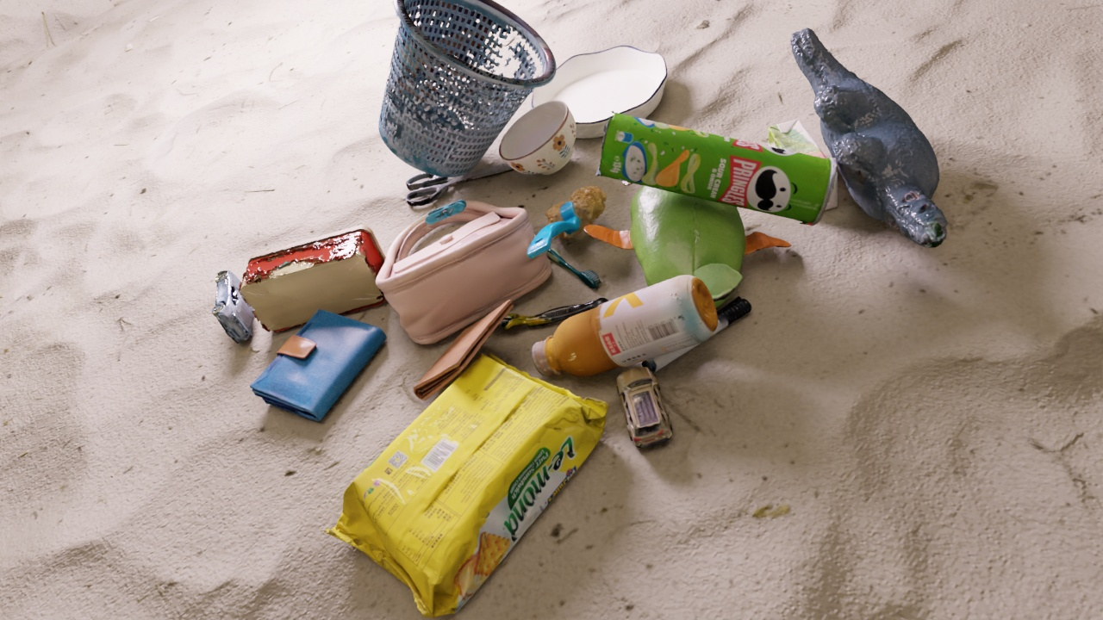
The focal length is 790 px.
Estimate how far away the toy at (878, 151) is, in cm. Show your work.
Edges: (809, 28), (917, 244)
Physical size: about 26.1 cm
Size in pixels = sqrt((917 - 809)^2 + (244 - 28)^2) = 241 px
Depth = focal length * physical size / size in pixels = 790 * 26.1 / 241 = 85.6 cm
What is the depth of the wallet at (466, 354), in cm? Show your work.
Edges: (509, 300), (422, 400)
Physical size: about 14.0 cm
Size in pixels = sqrt((509 - 422)^2 + (400 - 300)^2) = 133 px
Depth = focal length * physical size / size in pixels = 790 * 14.0 / 133 = 83.2 cm
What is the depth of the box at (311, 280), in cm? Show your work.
Edges: (242, 296), (384, 256)
Physical size: about 18.4 cm
Size in pixels = sqrt((384 - 242)^2 + (296 - 256)^2) = 148 px
Depth = focal length * physical size / size in pixels = 790 * 18.4 / 148 = 98.2 cm
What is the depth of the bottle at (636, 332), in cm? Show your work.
Edges: (533, 361), (714, 301)
Physical size: about 18.9 cm
Size in pixels = sqrt((714 - 533)^2 + (361 - 301)^2) = 191 px
Depth = focal length * physical size / size in pixels = 790 * 18.9 / 191 = 78.2 cm
